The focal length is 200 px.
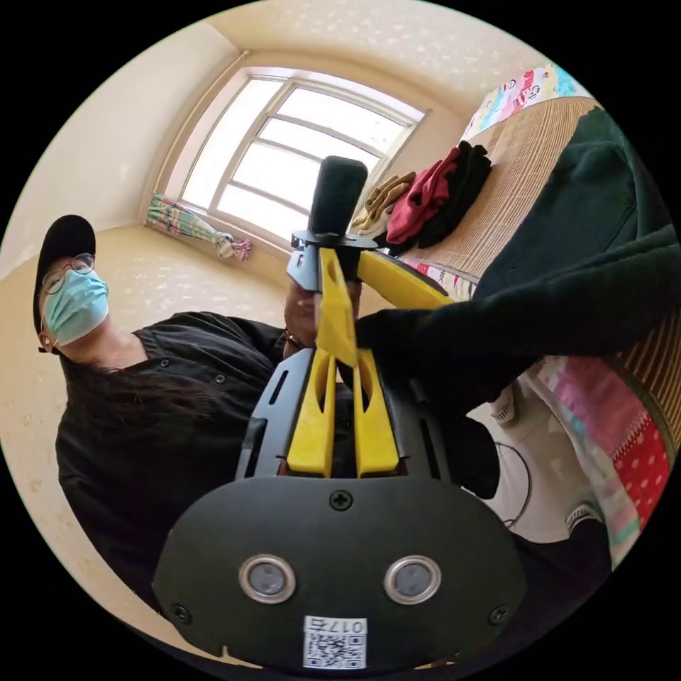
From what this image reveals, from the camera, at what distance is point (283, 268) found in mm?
1657

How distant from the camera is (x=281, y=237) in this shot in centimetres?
161.5

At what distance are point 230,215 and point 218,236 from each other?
14.15 inches

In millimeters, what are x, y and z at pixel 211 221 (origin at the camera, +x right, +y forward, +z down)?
(-1246, 1425, -1204)

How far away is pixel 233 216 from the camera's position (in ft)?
4.956

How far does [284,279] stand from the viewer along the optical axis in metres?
1.709

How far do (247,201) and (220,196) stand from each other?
330 millimetres

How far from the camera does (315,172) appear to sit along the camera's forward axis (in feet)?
4.414

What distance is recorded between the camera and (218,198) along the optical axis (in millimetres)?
1428

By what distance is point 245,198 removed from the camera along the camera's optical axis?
1.454 m

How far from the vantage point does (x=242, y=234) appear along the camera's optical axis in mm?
1496

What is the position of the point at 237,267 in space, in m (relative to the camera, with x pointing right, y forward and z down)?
(-0.969, 1.607, -0.752)

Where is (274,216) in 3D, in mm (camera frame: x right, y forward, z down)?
(-628, 1548, -1216)

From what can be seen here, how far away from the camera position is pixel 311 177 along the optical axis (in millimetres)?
1366
